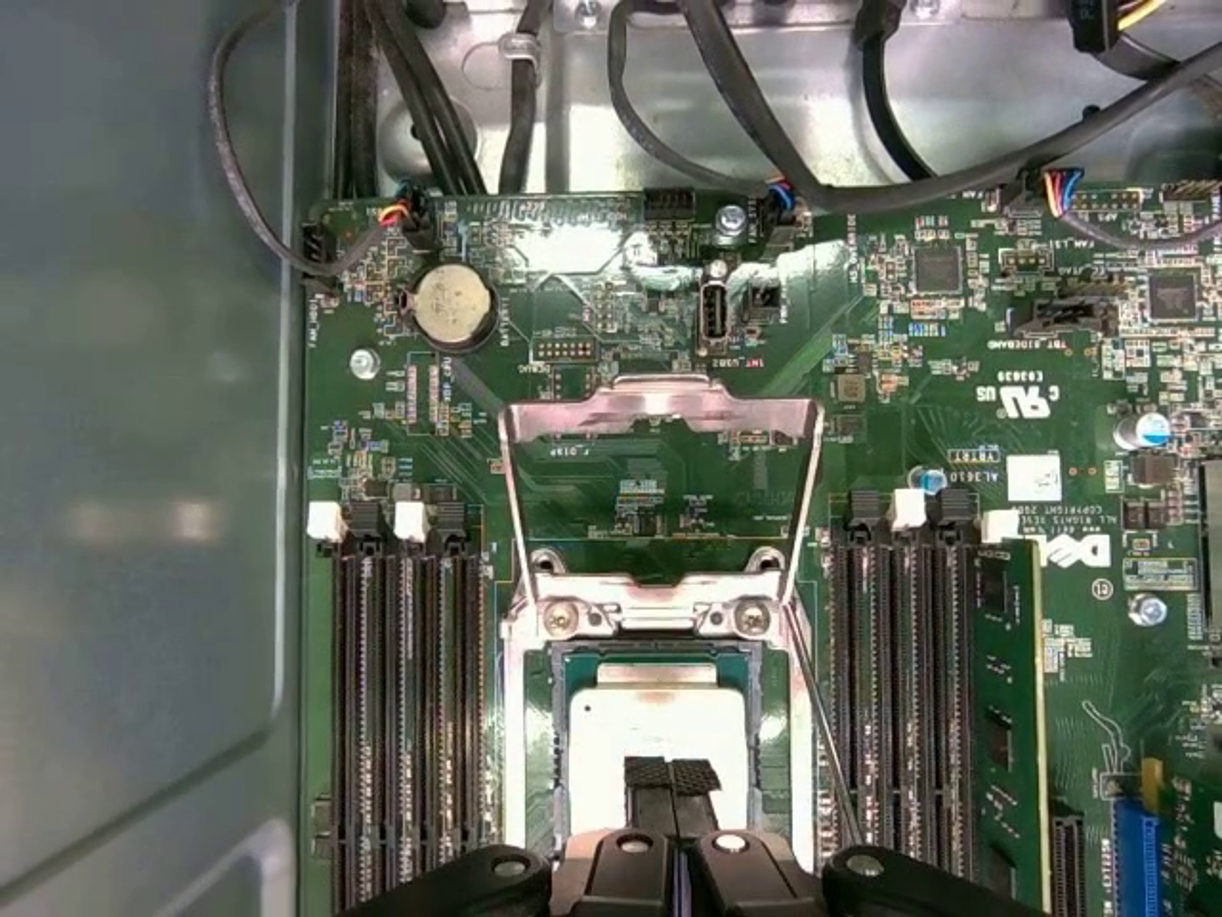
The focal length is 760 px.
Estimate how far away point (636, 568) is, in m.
0.189
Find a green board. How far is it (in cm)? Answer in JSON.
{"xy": [898, 323], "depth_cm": 19.0}
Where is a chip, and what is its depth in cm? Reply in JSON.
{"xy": [1173, 287], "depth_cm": 18.6}
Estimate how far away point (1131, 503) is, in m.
0.184
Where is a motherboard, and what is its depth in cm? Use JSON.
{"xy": [927, 430], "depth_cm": 18.8}
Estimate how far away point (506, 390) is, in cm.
19.3
